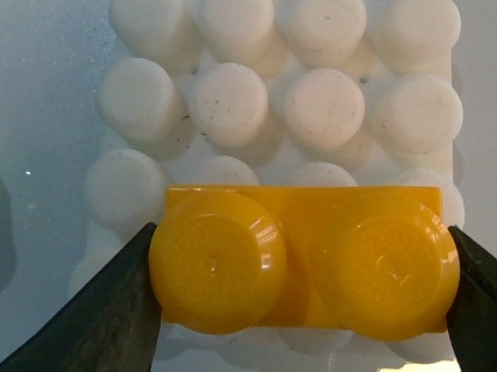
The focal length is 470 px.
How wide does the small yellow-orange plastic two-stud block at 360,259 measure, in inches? Roughly 1.1 in.
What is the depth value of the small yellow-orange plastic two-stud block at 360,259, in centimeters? It's 8.0 cm away.
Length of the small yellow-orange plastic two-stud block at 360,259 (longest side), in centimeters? Maybe 5.5 cm.
